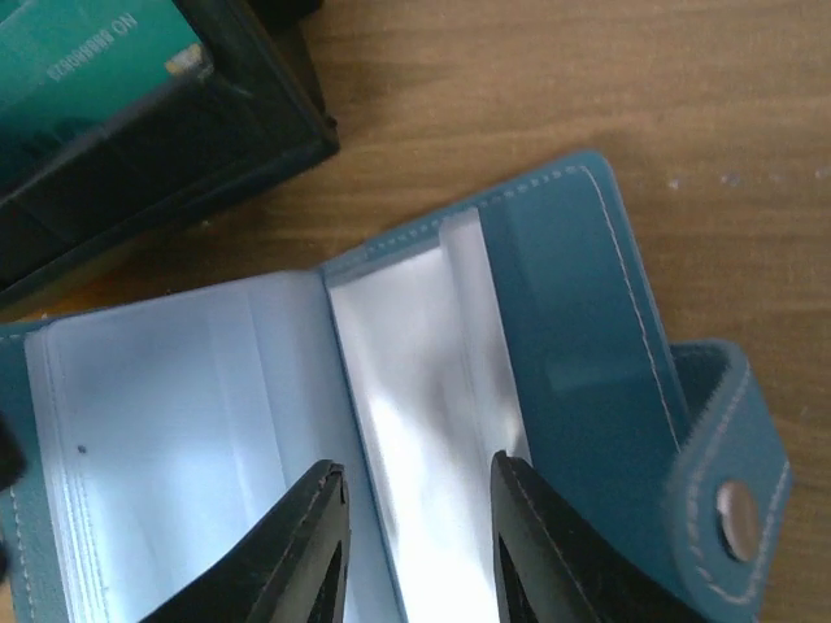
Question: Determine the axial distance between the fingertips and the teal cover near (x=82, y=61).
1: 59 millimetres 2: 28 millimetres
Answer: 1: 59 millimetres

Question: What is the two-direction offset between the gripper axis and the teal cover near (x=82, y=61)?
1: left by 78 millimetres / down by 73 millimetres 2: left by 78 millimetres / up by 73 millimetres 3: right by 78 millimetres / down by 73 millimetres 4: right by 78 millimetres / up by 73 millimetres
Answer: 2: left by 78 millimetres / up by 73 millimetres

